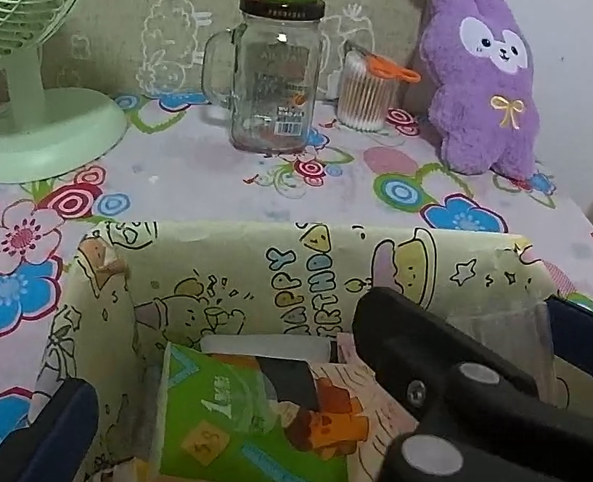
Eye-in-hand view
- Distance of the spot at (431, 176) relative to the spot at (160, 57) in inches? Return JSON.
- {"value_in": 12.8}
- ok so the spot at (211, 458) and the spot at (431, 176), which one is further away from the camera in this shot
Return JSON.
- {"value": "spot at (431, 176)"}
- At what distance from the camera does the spot at (99, 295) appear in inches? Return JSON.
- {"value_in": 5.9}
- Depth estimate for the spot at (352, 295), please. Use inches. Return JSON.
- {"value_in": 7.6}
